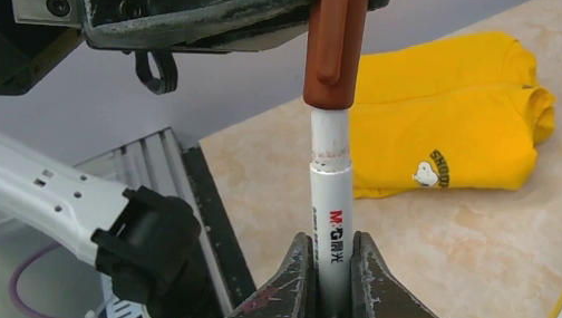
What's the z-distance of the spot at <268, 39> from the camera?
14.1 centimetres
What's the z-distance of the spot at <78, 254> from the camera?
43.3 centimetres
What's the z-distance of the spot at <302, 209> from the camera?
58.7 centimetres
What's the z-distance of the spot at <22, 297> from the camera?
60.0 centimetres
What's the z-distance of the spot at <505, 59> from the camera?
57.2 centimetres
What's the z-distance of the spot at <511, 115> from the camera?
50.0 centimetres
